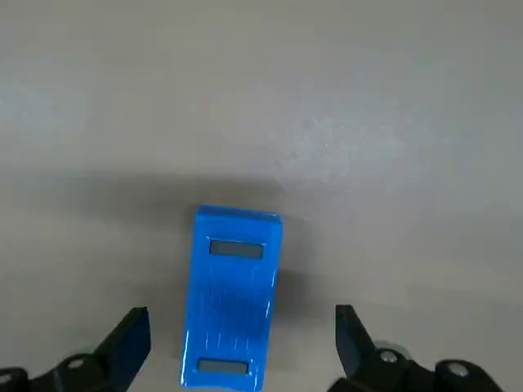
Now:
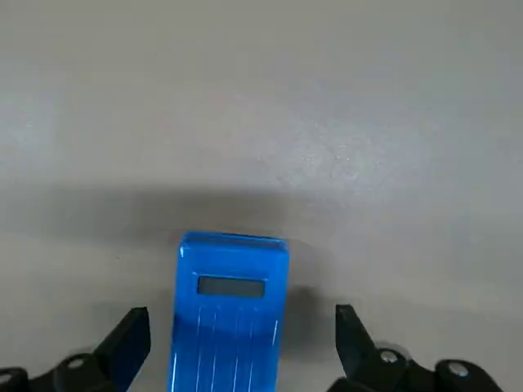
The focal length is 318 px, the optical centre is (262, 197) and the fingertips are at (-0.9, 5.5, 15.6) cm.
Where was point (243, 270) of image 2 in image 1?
[246, 236]
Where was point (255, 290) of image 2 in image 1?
[255, 252]
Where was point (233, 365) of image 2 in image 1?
[235, 321]
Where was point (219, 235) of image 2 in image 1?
[226, 209]
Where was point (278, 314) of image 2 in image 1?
[273, 273]
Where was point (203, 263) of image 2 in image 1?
[214, 229]
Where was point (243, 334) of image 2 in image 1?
[244, 291]
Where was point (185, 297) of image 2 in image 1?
[199, 257]
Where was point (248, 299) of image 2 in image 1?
[249, 260]
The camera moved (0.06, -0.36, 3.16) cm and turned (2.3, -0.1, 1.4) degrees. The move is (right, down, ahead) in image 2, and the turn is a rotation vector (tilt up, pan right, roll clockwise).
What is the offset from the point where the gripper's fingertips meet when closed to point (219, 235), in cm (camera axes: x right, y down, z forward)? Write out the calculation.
Match in image 1: (226, 209)
Lens distortion: small
Without the rotation = (226, 209) rotated by (-2.3, 0.1, -1.4) degrees = (227, 223)
Parallax in y = 223 - 235 = -12 px
Pixels from centre = 223 - 197 = 26 px
Depth = (focal length * move down - pixels from centre * move ahead) / parallax = (318 * (-0.36) - 26 * 3.16) / (-12) = (-114.48 - 82.16) / (-12) = -196.64 / (-12) = 16.4 cm
Right of the camera = (x - centre x) * depth / focal length = (219 - 262) * 16.4 / 318 = -2.2 cm
Down from the camera = (y - centre y) * depth / focal length = (235 - 197) * 16.4 / 318 = 2.0 cm
From the fingertips = (right, down, depth) - fingertips = (-2.2, 2.0, 16.4) - (-0.9, 5.5, 15.6) = (-1.3, -3.5, 0.8) cm
Between the fingers? no
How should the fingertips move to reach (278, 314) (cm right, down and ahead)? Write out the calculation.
Match in image 1: (273, 273)
Lens distortion: small
Without the rotation = (273, 273) rotated by (-2.3, 0.1, -1.4) degrees = (276, 286)
Parallax in y = 286 - 314 = -28 px
Pixels from centre = 286 - 197 = 89 px
Depth = (focal length * move down - pixels from centre * move ahead) / parallax = (318 * (-0.36) - 89 * 3.16) / (-28) = (-114.48 - 281.24) / (-28) = -395.72 / (-28) = 14.1 cm
Right of the camera = (x - centre x) * depth / focal length = (278 - 262) * 14.1 / 318 = 0.7 cm
Down from the camera = (y - centre y) * depth / focal length = (314 - 197) * 14.1 / 318 = 5.2 cm
From the fingertips = (right, down, depth) - fingertips = (0.7, 5.2, 14.1) - (-0.9, 5.5, 15.6) = (1.6, -0.3, -1.5) cm
Between the fingers? yes
